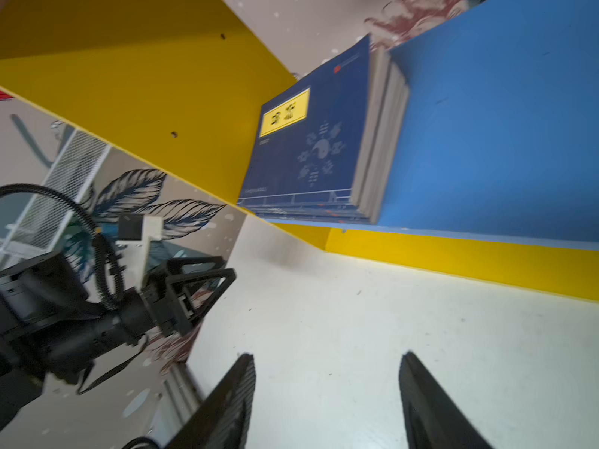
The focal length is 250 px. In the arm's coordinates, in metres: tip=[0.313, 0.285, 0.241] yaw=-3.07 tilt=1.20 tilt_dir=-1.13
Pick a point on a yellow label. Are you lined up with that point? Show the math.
Yellow label: at (290, 113)
Going straight down, the gripper lands at: (490, 383)
Gap right in the image ≈ -0.071 m
Gap up in the image ≈ 0.235 m
Image right, in the arm's axes = (cos(yaw), sin(yaw)) = (cos(-3.07), sin(-3.07)) = (-0.997, -0.072)
Image up, in the arm's axes = (-sin(yaw), cos(yaw)) = (0.072, -0.997)
Move = gap right · image right + gap up · image up = -0.071 · (-0.997, -0.072) + 0.235 · (0.072, -0.997) = (0.088, -0.229) m
Goal = tip + move = (0.313, 0.285) + (0.088, -0.229) = (0.401, 0.056) m
Length of the move = √(0.088² + (-0.229)²) = 0.245 m
Lined up (within 0.02 m)? 0.245 ≥ 0.02, so no
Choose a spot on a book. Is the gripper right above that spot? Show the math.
Book: at (330, 127)
Going straight down, the gripper lands at: (490, 383)
Gap right in the image ≈ -0.021 m
Gap up in the image ≈ 0.177 m
Image right, in the arm's axes = (cos(yaw), sin(yaw)) = (cos(-3.07), sin(-3.07)) = (-0.997, -0.072)
Image up, in the arm's axes = (-sin(yaw), cos(yaw)) = (0.072, -0.997)
Move = gap right · image right + gap up · image up = -0.021 · (-0.997, -0.072) + 0.177 · (0.072, -0.997) = (0.034, -0.175) m
Goal = tip + move = (0.313, 0.285) + (0.034, -0.175) = (0.347, 0.110) m
Length of the move = √(0.034² + (-0.175)²) = 0.178 m
Lined up (within 0.02 m)? 0.178 ≥ 0.02, so no
